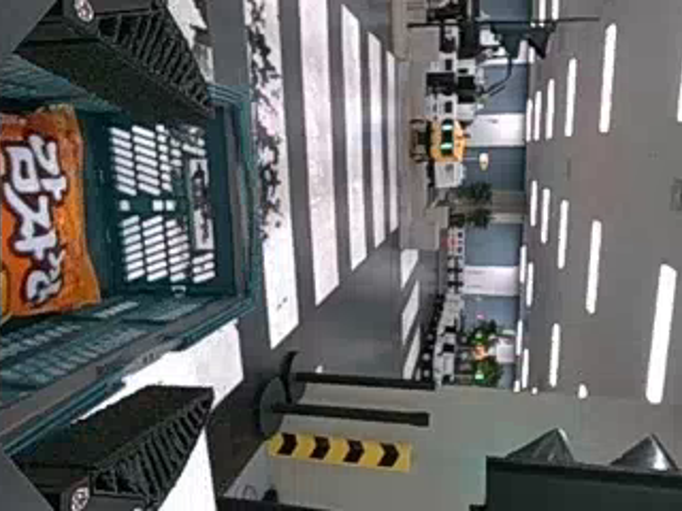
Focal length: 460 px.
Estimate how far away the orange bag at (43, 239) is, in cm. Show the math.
True span ≈ 14.2 cm
Opposite edges: (29, 117), (51, 309)
Span in pixels = √((51 - 29)² + (309 - 117)²) = 193 px
Depth = focal length × true span / span in pixels = 460 × 14.2 / 193 = 33.8 cm
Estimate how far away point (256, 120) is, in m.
2.353
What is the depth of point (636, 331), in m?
4.485
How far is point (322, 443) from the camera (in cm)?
248.2
